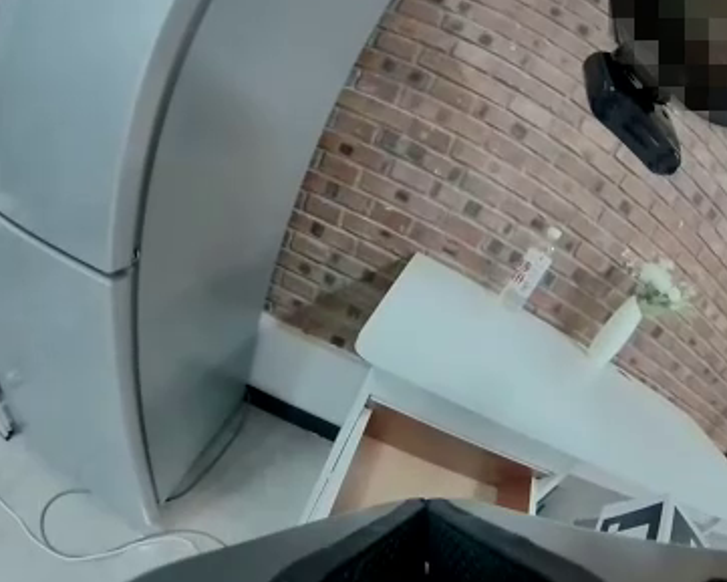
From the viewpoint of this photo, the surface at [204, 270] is 21.2 inches away.
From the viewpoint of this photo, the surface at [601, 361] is 24.7 inches away.
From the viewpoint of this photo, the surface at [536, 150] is 27.0 inches away.
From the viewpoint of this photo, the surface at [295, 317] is 38.1 inches away.
